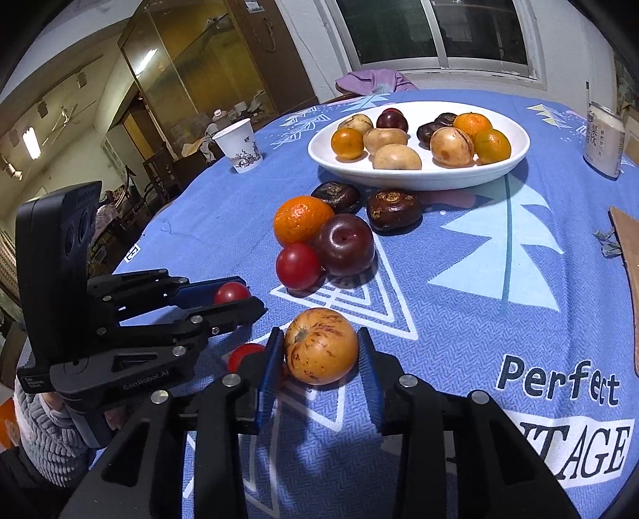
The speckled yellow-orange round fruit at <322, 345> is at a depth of 4.1 inches.
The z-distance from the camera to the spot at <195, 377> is 5.7 inches.
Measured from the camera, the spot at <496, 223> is 5.9 inches away.
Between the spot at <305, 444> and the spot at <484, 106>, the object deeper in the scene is the spot at <484, 106>.
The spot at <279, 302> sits 6.7 inches from the camera.
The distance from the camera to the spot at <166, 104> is 49.9 inches.
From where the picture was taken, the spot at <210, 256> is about 9.6 inches away.
